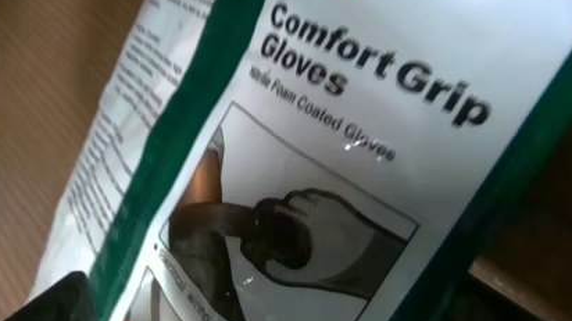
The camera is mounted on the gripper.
Along the camera's viewing axis, the packet at column 379, row 35 is 8.4 cm out.
Relative to the end effector, the packet at column 379, row 35 falls on the right.
